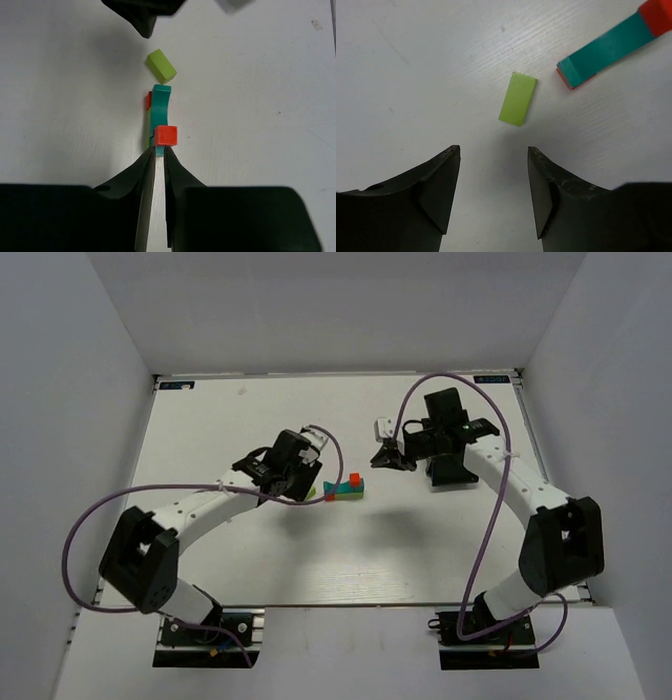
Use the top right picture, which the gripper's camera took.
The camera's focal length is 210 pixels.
What size is the loose lime green block seen at (517, 98) along its longest edge? (in m) Round it. In real life, the loose lime green block seen at (517, 98) is about 0.05m long.
What's the 3D distance the loose lime green block seen at (517, 98) to the long teal block seen at (606, 49)? (in m) Round it. In the real scene, the loose lime green block seen at (517, 98) and the long teal block seen at (606, 49) are separated by 0.09m, point to point.
What depth would a depth sensor at the camera report for the loose lime green block seen at (517, 98)? (in m) Round it. Relative to the camera, the loose lime green block seen at (517, 98) sits at a depth of 0.20m.
